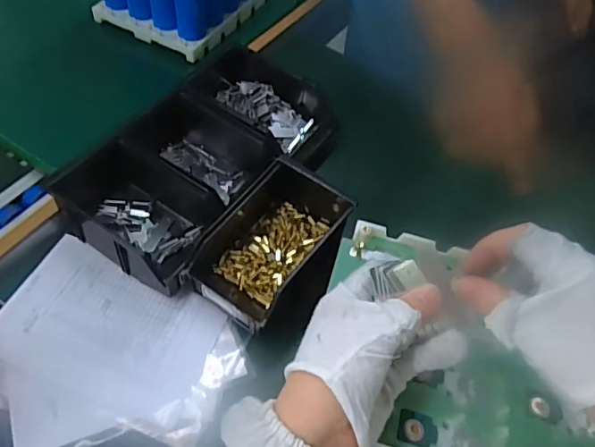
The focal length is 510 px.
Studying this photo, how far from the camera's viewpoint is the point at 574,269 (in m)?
0.28

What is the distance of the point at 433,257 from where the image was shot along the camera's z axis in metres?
0.43

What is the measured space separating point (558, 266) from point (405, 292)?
0.09 m

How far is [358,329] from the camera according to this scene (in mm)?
308

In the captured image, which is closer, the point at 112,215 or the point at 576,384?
the point at 576,384

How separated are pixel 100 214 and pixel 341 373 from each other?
1.316 feet

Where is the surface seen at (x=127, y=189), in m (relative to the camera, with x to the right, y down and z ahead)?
(-0.203, -0.040, 0.612)

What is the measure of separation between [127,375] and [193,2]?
0.47 meters

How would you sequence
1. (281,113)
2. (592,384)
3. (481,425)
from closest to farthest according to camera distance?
(592,384) → (481,425) → (281,113)

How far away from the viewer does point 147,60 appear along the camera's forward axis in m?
0.74

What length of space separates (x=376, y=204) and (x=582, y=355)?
0.50 meters

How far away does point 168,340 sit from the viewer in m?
0.52

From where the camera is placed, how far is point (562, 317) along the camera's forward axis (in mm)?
279

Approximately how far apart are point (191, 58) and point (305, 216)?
0.910ft

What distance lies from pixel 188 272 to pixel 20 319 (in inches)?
6.71

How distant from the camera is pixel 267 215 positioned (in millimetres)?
605

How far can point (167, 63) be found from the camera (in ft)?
2.36

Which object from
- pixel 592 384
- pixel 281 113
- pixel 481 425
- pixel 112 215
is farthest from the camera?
pixel 281 113

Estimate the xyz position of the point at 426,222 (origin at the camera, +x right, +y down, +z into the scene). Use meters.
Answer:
(0.191, -0.002, 0.758)

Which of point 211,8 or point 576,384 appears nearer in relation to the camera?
point 576,384

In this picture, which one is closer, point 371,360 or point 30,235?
point 371,360

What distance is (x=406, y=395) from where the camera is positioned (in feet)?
1.21

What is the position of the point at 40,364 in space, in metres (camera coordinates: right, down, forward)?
(-0.242, 0.133, 0.484)
